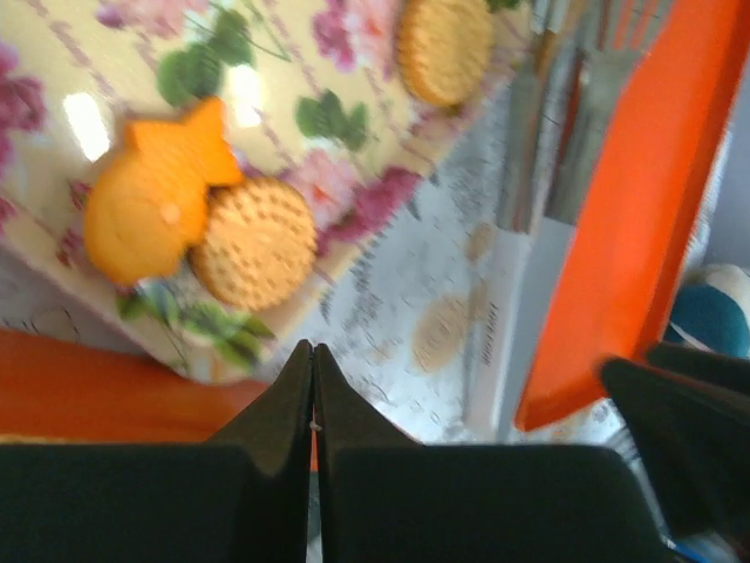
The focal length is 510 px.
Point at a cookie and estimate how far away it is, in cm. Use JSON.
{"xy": [252, 258], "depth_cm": 18.1}
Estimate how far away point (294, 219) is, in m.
0.185
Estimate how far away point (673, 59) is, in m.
0.342
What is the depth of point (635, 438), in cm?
22.1
